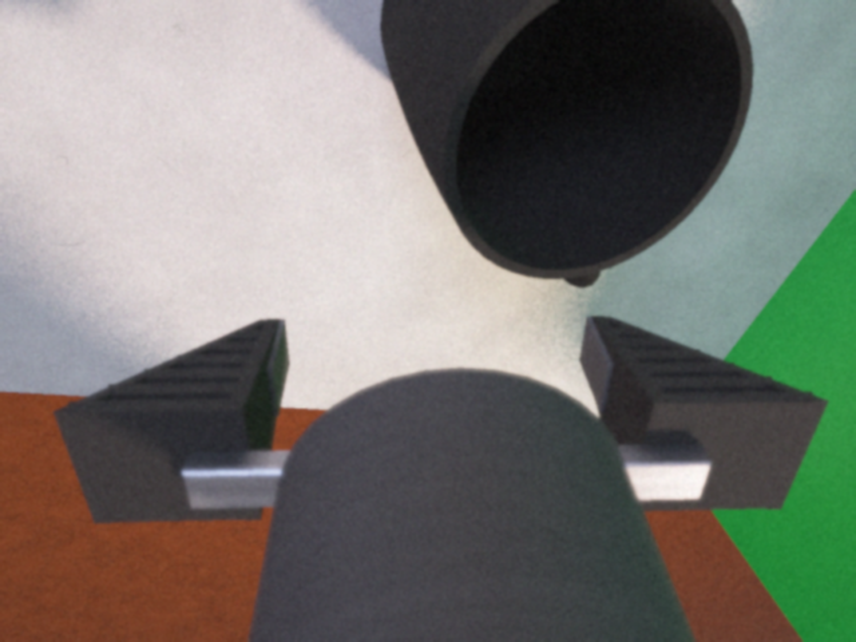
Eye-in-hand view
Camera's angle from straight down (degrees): 43
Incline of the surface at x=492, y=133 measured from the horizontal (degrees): 83
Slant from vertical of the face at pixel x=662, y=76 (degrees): 3
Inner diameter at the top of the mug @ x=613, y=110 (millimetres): 82
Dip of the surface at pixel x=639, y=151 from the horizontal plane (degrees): 87
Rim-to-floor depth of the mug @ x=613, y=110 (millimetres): 107
